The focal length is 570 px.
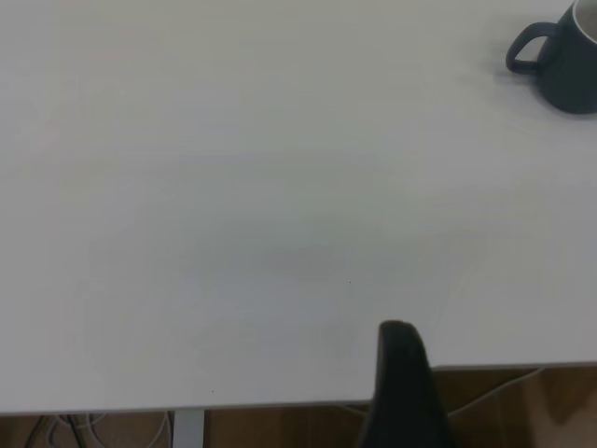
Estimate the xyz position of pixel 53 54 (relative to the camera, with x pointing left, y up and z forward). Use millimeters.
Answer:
(253, 178, 583)

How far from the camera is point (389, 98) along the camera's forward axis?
0.568 meters

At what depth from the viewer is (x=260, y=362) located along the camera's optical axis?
1.494ft

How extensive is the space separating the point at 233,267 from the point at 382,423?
40.7cm

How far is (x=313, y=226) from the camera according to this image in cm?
50.7

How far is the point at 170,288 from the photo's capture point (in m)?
0.480

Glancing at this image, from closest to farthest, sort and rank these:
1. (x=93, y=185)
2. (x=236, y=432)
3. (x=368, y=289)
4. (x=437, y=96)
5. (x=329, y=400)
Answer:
(x=329, y=400) → (x=368, y=289) → (x=93, y=185) → (x=437, y=96) → (x=236, y=432)

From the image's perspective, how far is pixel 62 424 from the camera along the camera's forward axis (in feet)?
4.901

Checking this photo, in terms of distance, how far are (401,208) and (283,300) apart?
0.137 m

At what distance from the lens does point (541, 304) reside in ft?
1.577

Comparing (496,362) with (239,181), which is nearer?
(496,362)

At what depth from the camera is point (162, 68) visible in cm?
57.8

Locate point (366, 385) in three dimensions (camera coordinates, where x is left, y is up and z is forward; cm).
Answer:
(-1.1, -2.6, 9.8)

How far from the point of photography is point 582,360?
46.2 centimetres

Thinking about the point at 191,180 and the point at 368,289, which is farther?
the point at 191,180

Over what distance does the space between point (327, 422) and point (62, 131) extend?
1.066 metres

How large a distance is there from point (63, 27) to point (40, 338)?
12.98 inches

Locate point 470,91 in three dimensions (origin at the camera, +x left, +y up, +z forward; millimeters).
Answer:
(-165, 139, 574)

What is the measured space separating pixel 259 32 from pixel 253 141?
0.135 meters

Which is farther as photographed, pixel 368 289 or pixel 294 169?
pixel 294 169

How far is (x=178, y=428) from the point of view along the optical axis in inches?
56.54

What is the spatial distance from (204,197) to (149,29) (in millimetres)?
209

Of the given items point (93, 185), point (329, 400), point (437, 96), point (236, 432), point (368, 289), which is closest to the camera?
point (329, 400)
